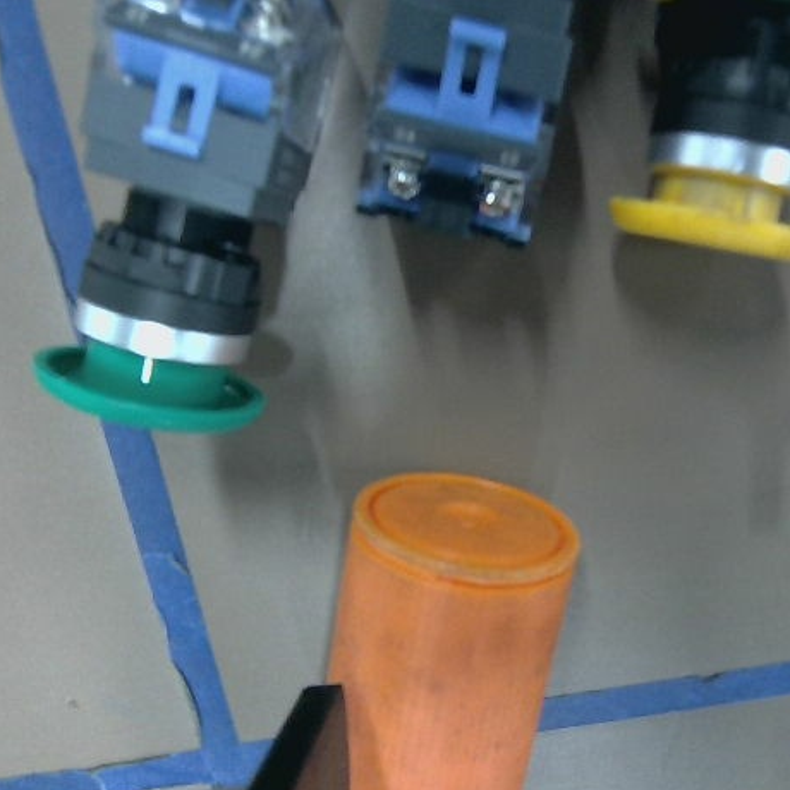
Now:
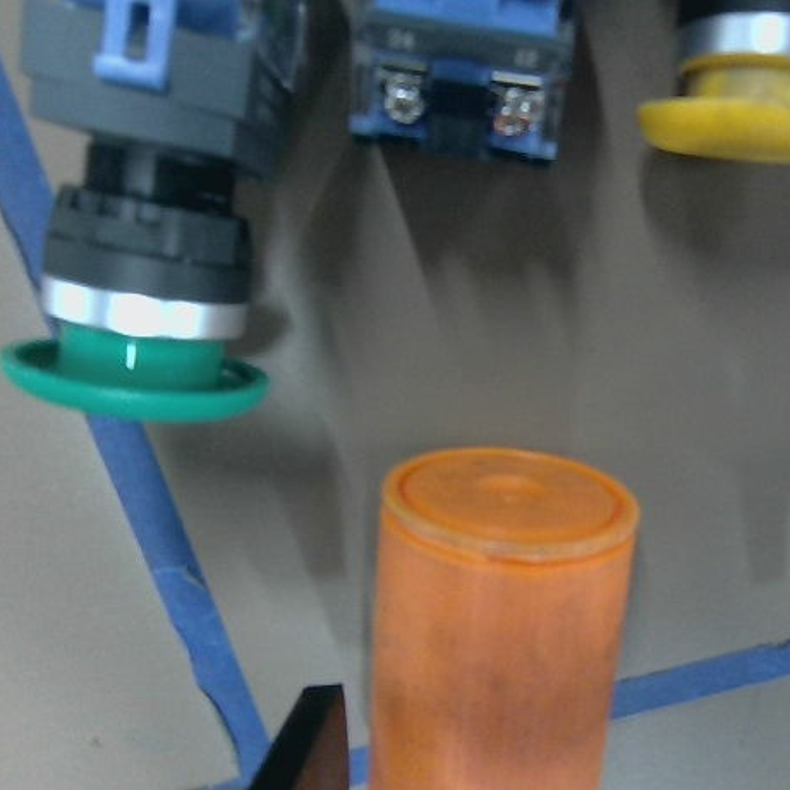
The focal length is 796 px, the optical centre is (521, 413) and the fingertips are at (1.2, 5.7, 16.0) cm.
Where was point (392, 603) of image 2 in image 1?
[351, 608]
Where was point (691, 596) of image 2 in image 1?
[627, 626]
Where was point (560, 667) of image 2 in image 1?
[494, 678]
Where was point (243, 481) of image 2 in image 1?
[232, 485]
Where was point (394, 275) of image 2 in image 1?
[386, 319]
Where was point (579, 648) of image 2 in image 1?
[512, 663]
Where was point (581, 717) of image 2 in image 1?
[509, 724]
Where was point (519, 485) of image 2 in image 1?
[476, 512]
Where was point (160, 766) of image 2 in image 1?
[129, 731]
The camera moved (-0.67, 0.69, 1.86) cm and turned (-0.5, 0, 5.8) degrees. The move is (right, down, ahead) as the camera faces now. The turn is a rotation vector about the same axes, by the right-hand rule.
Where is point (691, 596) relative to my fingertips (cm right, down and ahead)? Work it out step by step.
In image 1: (627, 626)
Lens distortion: small
Corrected for the turn = (627, 626) rotated by (0.5, 0, -5.8) degrees = (647, 607)
Disparity in x = 647 - 691 = -44 px
Pixels from centre = 647 - 521 = 126 px
Depth = (focal length * move right - pixels from centre * move ahead) / disparity = (796 * (-0.67) - 126 * 1.86) / (-44) = (-533.32 - 234.36) / (-44) = -767.68 / (-44) = 17.4 cm
Right of the camera = (x - centre x) * depth / focal length = (691 - 521) * 17.4 / 796 = 3.7 cm
Down from the camera = (y - centre y) * depth / focal length = (596 - 413) * 17.4 / 796 = 4.0 cm
Offset = (right, down, depth) - fingertips = (3.7, 4.0, 17.4) - (1.2, 5.7, 16.0) = (2.5, -1.7, 1.4) cm
Between the fingers? no
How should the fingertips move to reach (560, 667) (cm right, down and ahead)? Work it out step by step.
In image 1: (494, 678)
Lens distortion: small
Corrected for the turn = (494, 678) rotated by (0.5, 0, -5.8) degrees = (521, 672)
Disparity in x = 521 - 560 = -39 px
Pixels from centre = 521 - 521 = 0 px
Depth = (focal length * move right - pixels from centre * move ahead) / disparity = (796 * (-0.67) - 0 * 1.86) / (-39) = (-533.32 - 0) / (-39) = -533.32 / (-39) = 13.7 cm
Right of the camera = (x - centre x) * depth / focal length = (560 - 521) * 13.7 / 796 = 0.7 cm
Down from the camera = (y - centre y) * depth / focal length = (667 - 413) * 13.7 / 796 = 4.4 cm
Offset = (right, down, depth) - fingertips = (0.7, 4.4, 13.7) - (1.2, 5.7, 16.0) = (-0.5, -1.3, -2.3) cm
Between the fingers? maybe
